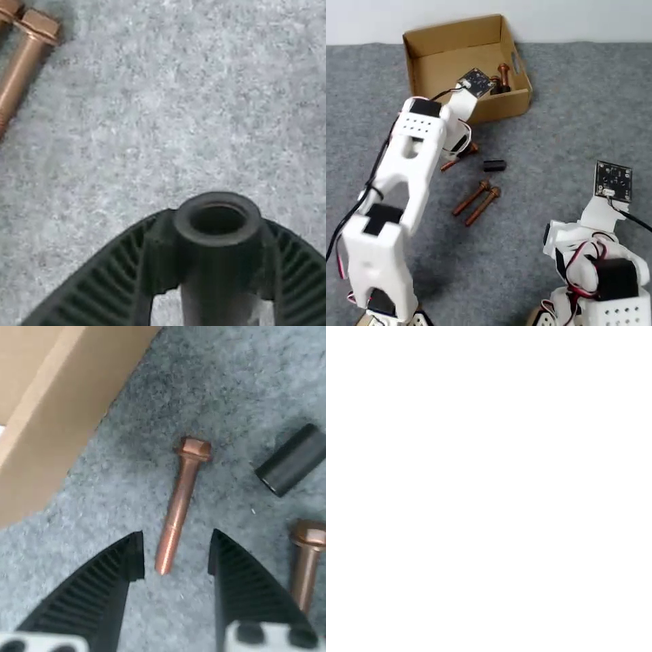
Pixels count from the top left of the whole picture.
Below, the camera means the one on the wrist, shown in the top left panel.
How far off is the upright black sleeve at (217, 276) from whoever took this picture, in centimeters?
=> Close to 11.6 centimeters.
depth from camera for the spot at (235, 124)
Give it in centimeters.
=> Looks like 21.4 centimeters.
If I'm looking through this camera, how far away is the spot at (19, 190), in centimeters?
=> I'd estimate 24.4 centimeters.
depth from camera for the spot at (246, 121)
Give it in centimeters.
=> The depth is 21.3 centimeters.
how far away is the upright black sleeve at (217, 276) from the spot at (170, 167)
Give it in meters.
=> approx 0.109 meters
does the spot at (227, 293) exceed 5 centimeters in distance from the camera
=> yep
